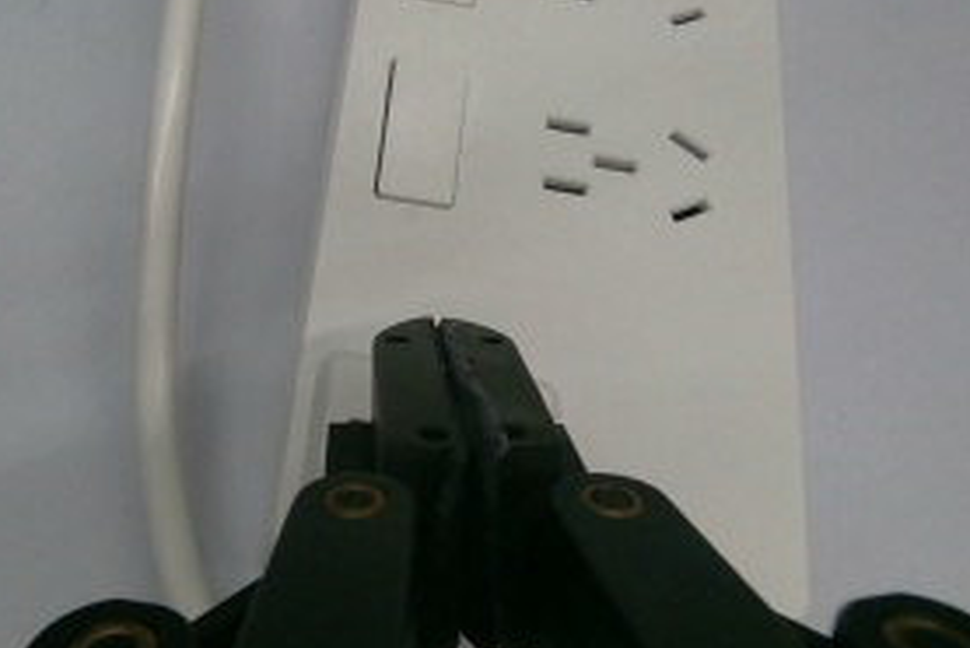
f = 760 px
Discarding the one that sits lower in the picture, which of the power strip at pixel column 642, row 288 or the rectangular switch at pixel column 425, row 131 is kept? -> the rectangular switch
If the power strip at pixel column 642, row 288 were pushed to the right in the image, would it end up nearer the photo's centre? -> no
With x set to the rectangular switch at pixel column 425, row 131's center column, would img[:, :x] contain the power strip at pixel column 642, row 288's center? -> no
In image coordinates where y increases downward, which object has the smaller y value: the power strip at pixel column 642, row 288 or the rectangular switch at pixel column 425, row 131? -> the rectangular switch
